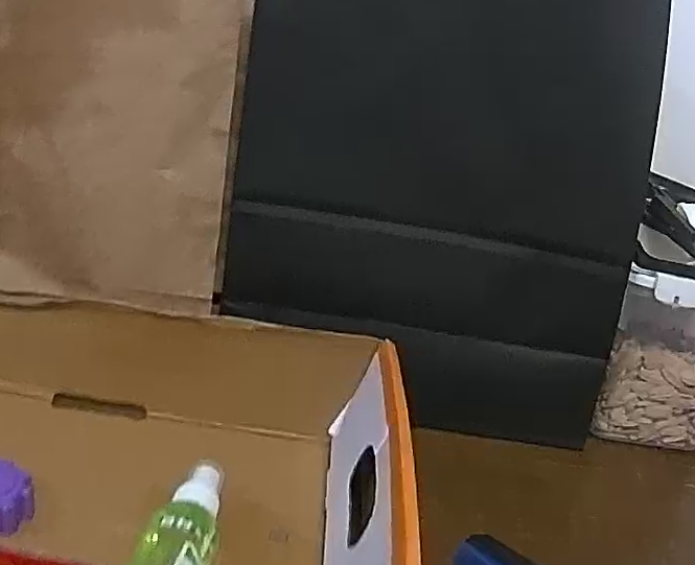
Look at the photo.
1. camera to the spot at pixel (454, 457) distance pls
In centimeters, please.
46.3 centimeters
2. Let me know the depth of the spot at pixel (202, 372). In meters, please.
0.440 meters
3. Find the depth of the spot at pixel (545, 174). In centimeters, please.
45.5 centimeters
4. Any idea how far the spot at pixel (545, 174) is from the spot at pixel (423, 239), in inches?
3.3 inches
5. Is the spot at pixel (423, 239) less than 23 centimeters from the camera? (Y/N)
N
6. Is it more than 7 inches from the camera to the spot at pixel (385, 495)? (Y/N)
Y
